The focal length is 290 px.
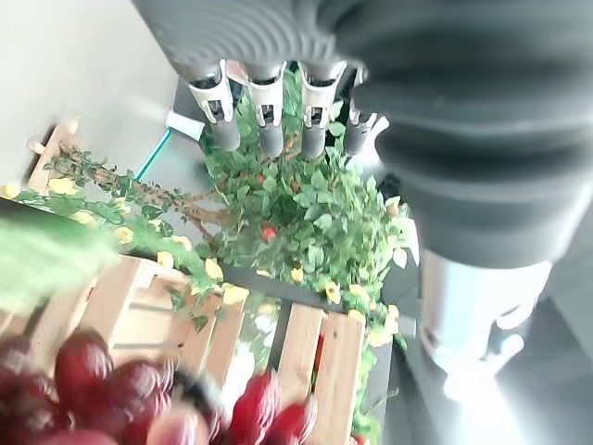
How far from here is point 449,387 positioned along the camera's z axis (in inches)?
4.74

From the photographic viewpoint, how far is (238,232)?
3.278ft

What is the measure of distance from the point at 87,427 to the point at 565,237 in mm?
145

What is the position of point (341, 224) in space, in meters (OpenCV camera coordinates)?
(0.115, -0.044, 0.867)

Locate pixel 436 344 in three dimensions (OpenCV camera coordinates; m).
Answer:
(0.050, 0.040, 0.110)

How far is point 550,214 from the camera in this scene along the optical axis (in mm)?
62

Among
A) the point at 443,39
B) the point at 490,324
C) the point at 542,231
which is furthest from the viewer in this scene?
the point at 490,324

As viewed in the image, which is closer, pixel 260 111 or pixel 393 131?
pixel 393 131

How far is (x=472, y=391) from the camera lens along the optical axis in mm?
122

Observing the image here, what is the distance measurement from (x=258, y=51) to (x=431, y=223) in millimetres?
58

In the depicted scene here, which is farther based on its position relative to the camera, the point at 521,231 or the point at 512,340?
the point at 512,340

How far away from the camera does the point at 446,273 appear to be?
8.5cm

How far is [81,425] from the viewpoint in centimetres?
9.2

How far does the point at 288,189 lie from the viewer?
929mm

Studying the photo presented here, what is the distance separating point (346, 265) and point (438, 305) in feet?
2.618

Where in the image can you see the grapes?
(140, 390)

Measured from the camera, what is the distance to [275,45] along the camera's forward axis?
61 millimetres

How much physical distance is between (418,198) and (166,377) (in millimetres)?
107
